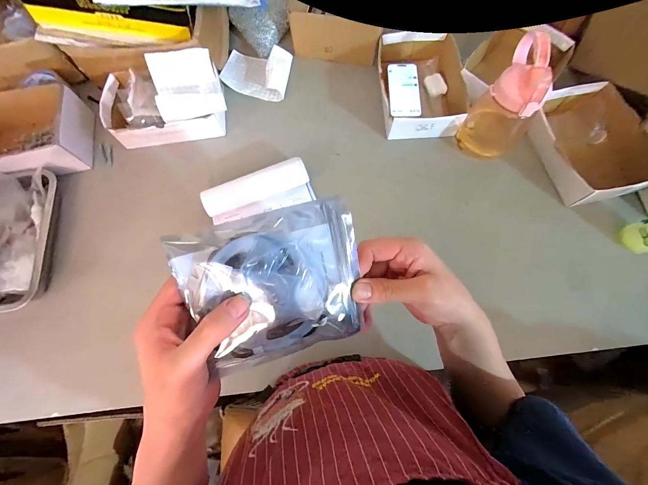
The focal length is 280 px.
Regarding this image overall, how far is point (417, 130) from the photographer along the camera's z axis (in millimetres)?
624

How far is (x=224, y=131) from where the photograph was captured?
65.9 centimetres

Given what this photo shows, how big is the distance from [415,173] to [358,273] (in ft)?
1.618

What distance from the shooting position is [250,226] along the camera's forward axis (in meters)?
0.226

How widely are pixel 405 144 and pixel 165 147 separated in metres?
0.544

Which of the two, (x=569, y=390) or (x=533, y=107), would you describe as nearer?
(x=533, y=107)

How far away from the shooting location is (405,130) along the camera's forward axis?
2.059 feet

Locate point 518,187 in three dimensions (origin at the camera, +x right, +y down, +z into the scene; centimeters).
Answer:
(42.2, -11.8, 61.5)

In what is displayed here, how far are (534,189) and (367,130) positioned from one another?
14.99 inches

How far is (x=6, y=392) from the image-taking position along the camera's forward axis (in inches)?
23.76

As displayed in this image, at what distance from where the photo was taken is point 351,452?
0.220m

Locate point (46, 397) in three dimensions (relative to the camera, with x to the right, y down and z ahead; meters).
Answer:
(-0.637, 0.356, 0.651)

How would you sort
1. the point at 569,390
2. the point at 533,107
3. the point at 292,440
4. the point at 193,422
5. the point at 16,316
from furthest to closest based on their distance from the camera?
the point at 569,390 > the point at 16,316 > the point at 533,107 > the point at 292,440 > the point at 193,422

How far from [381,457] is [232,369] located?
1.312ft

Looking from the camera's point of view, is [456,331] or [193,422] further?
[456,331]

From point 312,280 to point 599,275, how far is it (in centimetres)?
74.0

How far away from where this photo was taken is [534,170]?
23.65 inches

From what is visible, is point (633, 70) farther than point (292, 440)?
Yes

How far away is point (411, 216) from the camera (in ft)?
2.229

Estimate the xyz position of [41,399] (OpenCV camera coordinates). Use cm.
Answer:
(-64.3, 35.9, 64.6)

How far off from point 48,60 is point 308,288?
864mm

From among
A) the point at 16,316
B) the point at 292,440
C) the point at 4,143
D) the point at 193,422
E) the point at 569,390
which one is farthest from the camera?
the point at 569,390

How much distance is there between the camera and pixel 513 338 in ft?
1.814
